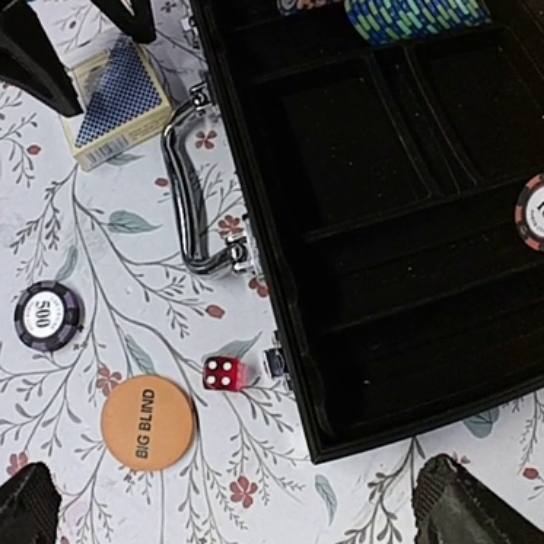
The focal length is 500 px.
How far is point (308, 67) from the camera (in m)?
0.265
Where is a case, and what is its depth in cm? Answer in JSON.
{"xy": [384, 159], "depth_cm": 25.2}
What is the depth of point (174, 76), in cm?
31.2
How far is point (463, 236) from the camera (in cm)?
22.9
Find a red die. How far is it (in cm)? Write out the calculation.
Location: (222, 374)
Opposite edges: (203, 373), (244, 373)
Apparent span = 244 - 203 = 41 px
True span: about 1.9 cm
Distance from the camera = focal length * true span / apparent span = 500 * 1.9 / 41 = 23.2 cm
